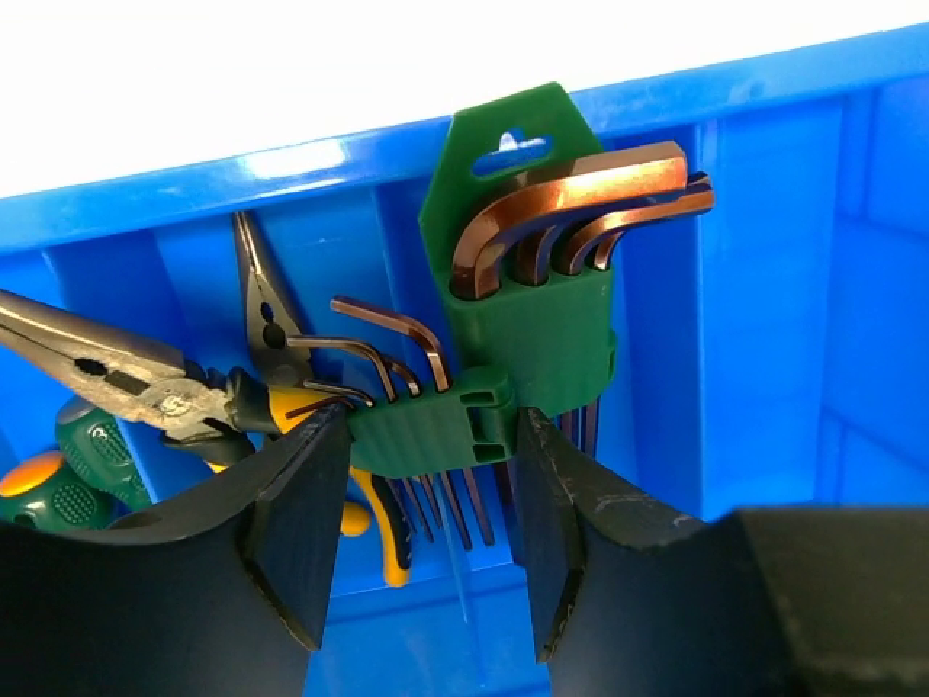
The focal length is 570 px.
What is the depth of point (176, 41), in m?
0.17
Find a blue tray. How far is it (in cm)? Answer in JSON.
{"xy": [772, 318], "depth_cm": 22.6}
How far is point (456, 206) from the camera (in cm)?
12.6
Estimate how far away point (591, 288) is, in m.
0.14
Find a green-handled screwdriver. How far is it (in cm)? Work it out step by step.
Location: (89, 436)
Endpoints: (71, 399), (116, 496)
Apparent size = √((116 − 71)² + (496 − 399)²) = 107 px
Physical size ≈ 3.6 cm
Distance from the camera = focal length × physical size ÷ apparent size = 570 × 3.6 ÷ 107 = 19.2 cm
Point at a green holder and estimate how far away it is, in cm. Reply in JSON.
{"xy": [433, 431], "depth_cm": 15.1}
